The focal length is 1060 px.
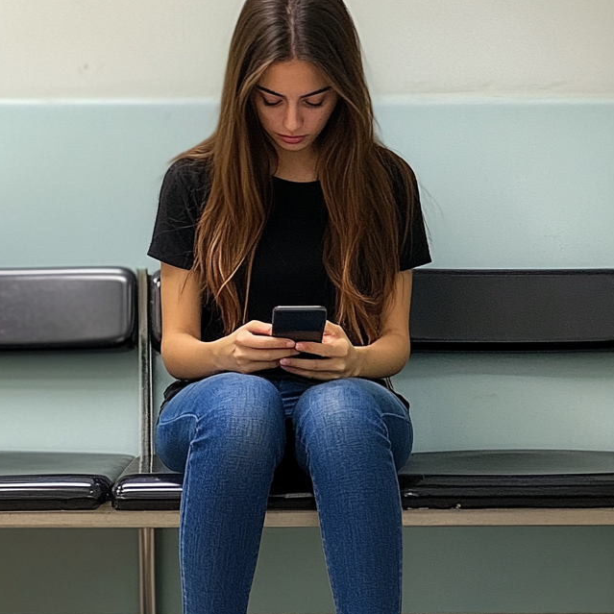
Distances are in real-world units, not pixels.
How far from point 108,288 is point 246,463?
0.82 m

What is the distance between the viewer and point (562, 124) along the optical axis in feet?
7.92

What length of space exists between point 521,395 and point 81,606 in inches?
44.2

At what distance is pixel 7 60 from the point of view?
2.41 meters

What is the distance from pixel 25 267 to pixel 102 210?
8.6 inches

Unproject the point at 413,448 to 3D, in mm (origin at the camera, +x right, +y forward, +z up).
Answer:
(243, 2407, -322)

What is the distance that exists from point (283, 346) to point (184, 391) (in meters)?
0.19

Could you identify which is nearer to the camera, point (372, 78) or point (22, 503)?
point (22, 503)

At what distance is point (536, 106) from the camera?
241cm

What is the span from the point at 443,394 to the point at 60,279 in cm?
89

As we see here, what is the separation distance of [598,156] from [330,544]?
1255mm

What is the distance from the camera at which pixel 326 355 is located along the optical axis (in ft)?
5.66

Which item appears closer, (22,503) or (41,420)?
(22,503)

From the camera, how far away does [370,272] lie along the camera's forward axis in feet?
6.37

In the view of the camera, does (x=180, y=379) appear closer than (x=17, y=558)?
Yes

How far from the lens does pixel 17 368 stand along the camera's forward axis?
2406mm

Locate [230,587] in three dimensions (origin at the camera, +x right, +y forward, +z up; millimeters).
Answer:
(-116, 1596, -425)

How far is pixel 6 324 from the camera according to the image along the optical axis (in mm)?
2272

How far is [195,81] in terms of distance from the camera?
2.41m

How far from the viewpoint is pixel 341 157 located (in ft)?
6.35

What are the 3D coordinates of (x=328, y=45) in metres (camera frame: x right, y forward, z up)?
(0.04, 1.80, 0.45)
